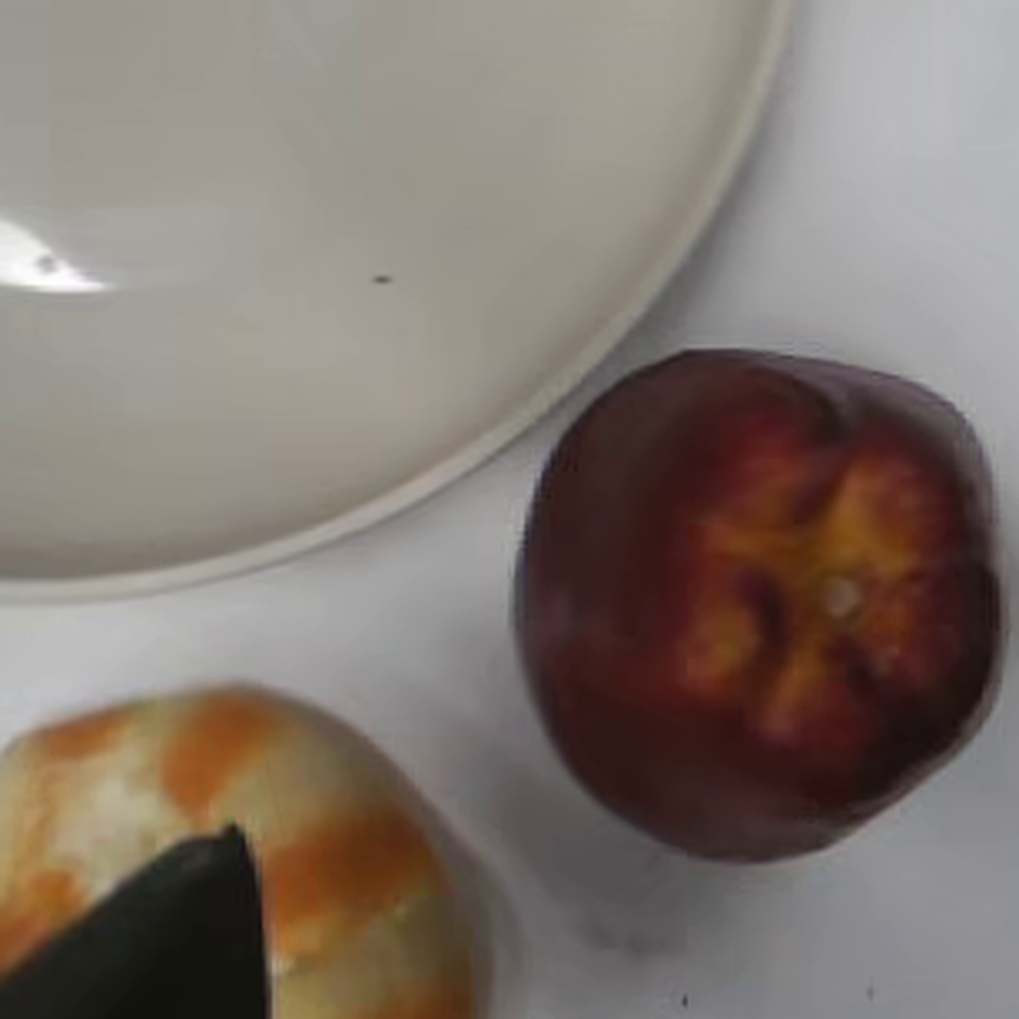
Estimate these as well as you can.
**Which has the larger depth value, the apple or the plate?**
I think the plate.

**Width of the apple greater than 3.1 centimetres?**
yes

